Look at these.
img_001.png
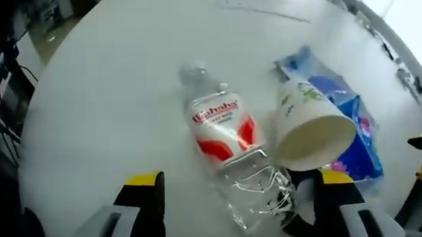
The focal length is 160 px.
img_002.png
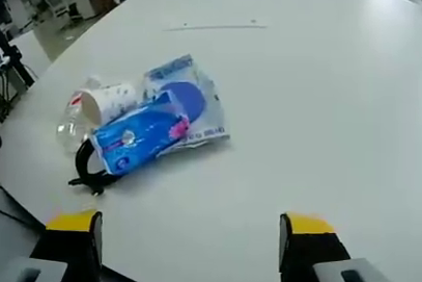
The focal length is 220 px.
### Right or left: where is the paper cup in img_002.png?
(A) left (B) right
A

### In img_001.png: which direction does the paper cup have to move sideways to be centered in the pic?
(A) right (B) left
B

